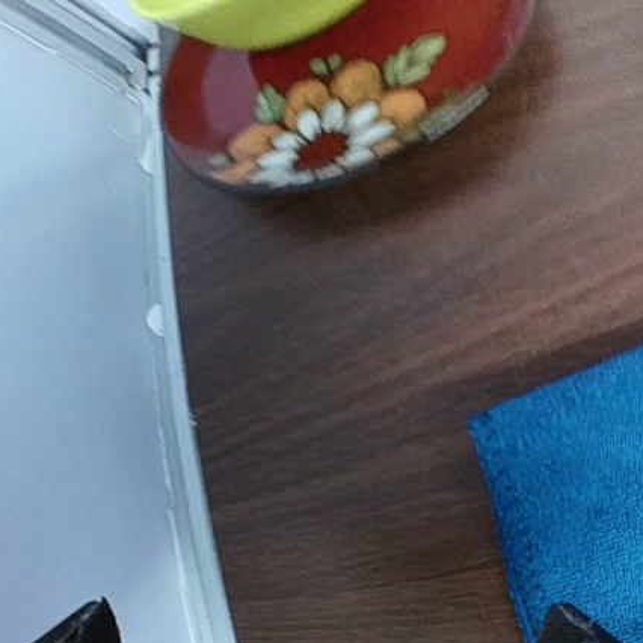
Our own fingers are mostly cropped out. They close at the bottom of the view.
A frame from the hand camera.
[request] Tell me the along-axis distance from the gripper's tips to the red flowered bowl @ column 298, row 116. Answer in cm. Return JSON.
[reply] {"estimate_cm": 12.4}
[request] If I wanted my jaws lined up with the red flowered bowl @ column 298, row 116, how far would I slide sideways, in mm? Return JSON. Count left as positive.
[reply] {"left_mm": 11}
